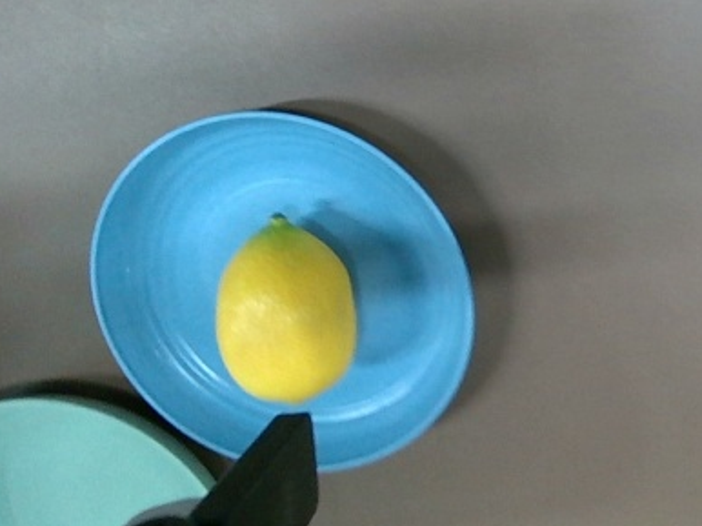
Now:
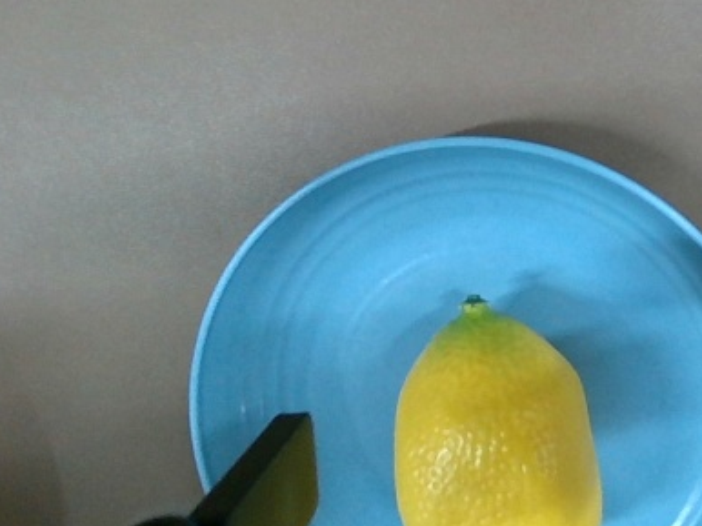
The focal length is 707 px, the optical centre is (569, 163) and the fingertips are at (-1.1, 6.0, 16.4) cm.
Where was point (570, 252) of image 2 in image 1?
[350, 189]
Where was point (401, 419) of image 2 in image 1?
[221, 285]
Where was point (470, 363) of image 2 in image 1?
[264, 254]
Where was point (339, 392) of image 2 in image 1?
[196, 267]
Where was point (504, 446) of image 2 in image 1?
[277, 305]
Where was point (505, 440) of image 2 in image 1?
[278, 301]
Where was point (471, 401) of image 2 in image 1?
[261, 277]
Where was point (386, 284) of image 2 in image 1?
[232, 199]
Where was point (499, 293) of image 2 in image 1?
[304, 212]
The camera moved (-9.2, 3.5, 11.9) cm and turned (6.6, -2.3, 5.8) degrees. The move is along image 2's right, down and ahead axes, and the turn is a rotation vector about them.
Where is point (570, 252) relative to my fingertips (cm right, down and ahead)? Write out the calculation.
Same point in image 1: (350, 189)
Lens distortion: small
Corrected for the turn = (350, 189) rotated by (-6.6, 2.3, -5.8) degrees = (386, 291)
Shift in x = 386 - 570 = -184 px
Pixels from centre = 386 - 569 = -183 px
Depth = (focal length * move right - pixels from centre * move ahead) / shift = (707 * (-9.2) - (-183) * 11.9) / (-184) = (-6504.4 - (-2177.7)) / (-184) = -4326.7 / (-184) = 23.5 cm
Right of the camera = (x - centre x) * depth / focal length = (570 - 569) * 23.5 / 707 = 0.0 cm
Down from the camera = (y - centre y) * depth / focal length = (252 - 163) * 23.5 / 707 = 3.0 cm
Offset = (right, down, depth) - fingertips = (0.0, 3.0, 23.5) - (-1.1, 6.0, 16.4) = (1.1, -3.0, 7.1) cm
Between the fingers? no
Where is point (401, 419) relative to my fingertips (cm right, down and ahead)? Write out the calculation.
Same point in image 1: (221, 285)
Lens distortion: small
Corrected for the turn = (221, 285) rotated by (-6.6, 2.3, -5.8) degrees = (264, 402)
Shift in x = 264 - 401 = -137 px
Pixels from centre = 264 - 569 = -305 px
Depth = (focal length * move right - pixels from centre * move ahead) / shift = (707 * (-9.2) - (-305) * 11.9) / (-137) = (-6504.4 - (-3629.5)) / (-137) = -2874.9 / (-137) = 21.0 cm
Right of the camera = (x - centre x) * depth / focal length = (401 - 569) * 21.0 / 707 = -5.0 cm
Down from the camera = (y - centre y) * depth / focal length = (419 - 163) * 21.0 / 707 = 7.6 cm
Offset = (right, down, depth) - fingertips = (-5.0, 7.6, 21.0) - (-1.1, 6.0, 16.4) = (-3.9, 1.6, 4.6) cm
Between the fingers? no
